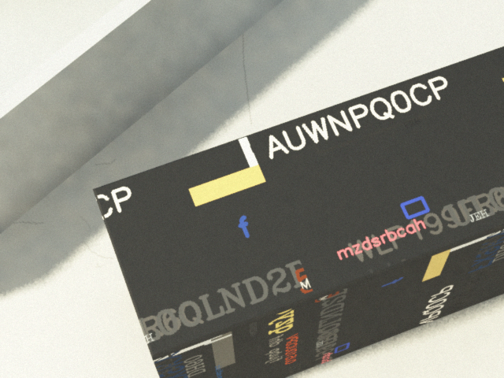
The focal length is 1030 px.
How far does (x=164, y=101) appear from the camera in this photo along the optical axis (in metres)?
0.472

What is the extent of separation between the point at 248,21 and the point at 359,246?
17.6cm

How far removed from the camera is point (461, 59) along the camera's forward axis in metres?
0.479

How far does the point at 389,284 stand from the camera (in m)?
0.354

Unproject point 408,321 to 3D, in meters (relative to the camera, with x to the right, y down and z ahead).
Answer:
(0.062, 0.053, 0.411)

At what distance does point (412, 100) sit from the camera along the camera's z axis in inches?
14.35

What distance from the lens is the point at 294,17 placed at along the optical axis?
19.30 inches

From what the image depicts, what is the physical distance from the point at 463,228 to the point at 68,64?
161 mm

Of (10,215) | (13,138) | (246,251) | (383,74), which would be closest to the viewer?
(246,251)

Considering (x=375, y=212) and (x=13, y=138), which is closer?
(x=375, y=212)

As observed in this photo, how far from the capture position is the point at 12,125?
1.291ft

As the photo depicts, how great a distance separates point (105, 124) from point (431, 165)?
15.9 centimetres

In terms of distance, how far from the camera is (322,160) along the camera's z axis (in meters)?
0.355

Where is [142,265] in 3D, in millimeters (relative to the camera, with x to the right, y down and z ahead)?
(-36, 25, 340)

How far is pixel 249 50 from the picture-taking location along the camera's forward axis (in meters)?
0.483

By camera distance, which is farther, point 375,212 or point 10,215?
point 10,215

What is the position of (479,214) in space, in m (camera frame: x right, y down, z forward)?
(0.077, 0.009, 0.346)

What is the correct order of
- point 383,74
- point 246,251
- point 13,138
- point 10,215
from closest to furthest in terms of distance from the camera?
point 246,251
point 13,138
point 10,215
point 383,74

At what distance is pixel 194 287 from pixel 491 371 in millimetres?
147

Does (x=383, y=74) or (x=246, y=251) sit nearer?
(x=246, y=251)

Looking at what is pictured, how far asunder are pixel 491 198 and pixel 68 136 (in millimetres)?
180

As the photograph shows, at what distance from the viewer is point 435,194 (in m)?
0.349

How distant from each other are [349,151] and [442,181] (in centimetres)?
3.4
